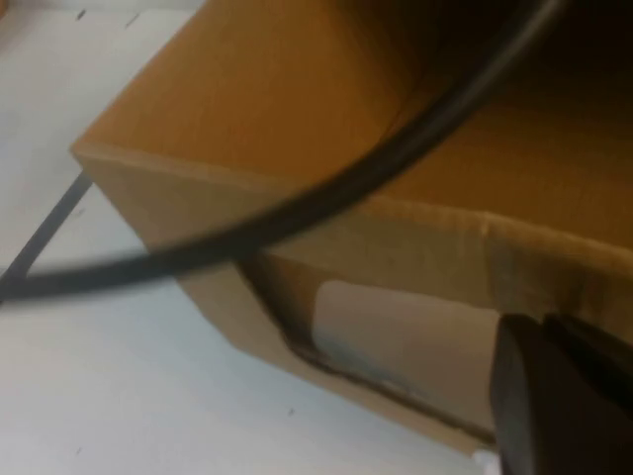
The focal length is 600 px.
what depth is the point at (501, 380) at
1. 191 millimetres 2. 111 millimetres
2
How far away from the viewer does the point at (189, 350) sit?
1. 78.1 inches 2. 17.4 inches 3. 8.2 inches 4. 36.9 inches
2
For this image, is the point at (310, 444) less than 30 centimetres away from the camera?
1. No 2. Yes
1
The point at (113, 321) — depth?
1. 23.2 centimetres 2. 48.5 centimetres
2
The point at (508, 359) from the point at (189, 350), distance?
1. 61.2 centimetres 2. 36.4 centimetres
2
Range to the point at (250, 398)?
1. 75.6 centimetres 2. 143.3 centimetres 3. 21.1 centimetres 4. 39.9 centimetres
4
